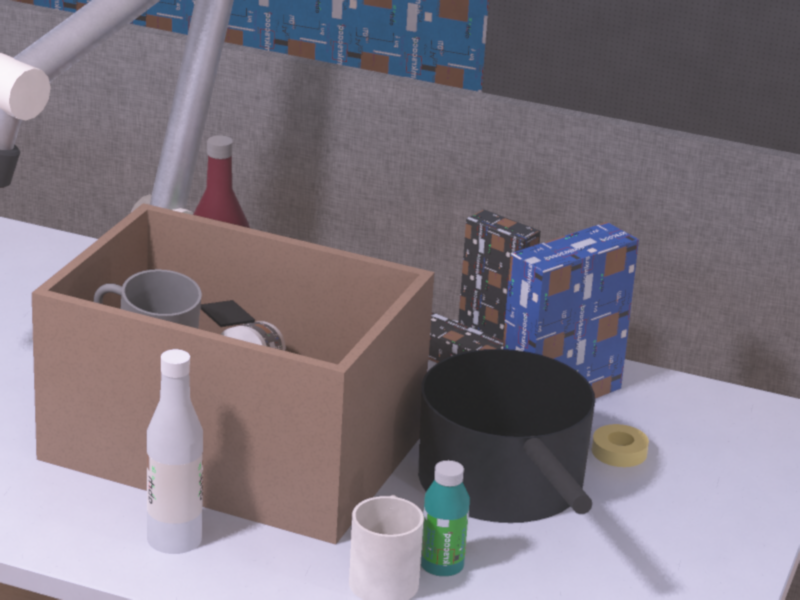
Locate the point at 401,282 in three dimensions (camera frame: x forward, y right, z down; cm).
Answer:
(250.9, 0.2, -2.0)

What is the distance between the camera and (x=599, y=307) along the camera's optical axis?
263.0 centimetres

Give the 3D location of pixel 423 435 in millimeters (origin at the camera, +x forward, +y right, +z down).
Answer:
(2473, 27, 155)

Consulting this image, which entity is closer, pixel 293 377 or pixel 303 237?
pixel 293 377

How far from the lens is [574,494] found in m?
2.246

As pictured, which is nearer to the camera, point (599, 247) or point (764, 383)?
point (599, 247)

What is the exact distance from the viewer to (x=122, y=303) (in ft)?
7.962

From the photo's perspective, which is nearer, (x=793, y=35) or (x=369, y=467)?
(x=369, y=467)

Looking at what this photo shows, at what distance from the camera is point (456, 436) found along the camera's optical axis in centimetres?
241.2

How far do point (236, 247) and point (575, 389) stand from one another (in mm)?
436

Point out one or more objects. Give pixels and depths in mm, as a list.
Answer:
- tile [227, 313]: 2538 mm
- mug [385, 549]: 2264 mm

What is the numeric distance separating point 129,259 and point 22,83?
0.263 meters

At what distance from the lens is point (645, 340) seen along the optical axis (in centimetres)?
301.1

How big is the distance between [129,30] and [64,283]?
744 mm

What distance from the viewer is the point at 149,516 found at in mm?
2353

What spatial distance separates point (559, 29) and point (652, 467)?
1851mm

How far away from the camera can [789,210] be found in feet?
9.347

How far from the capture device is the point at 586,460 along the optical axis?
2492 mm
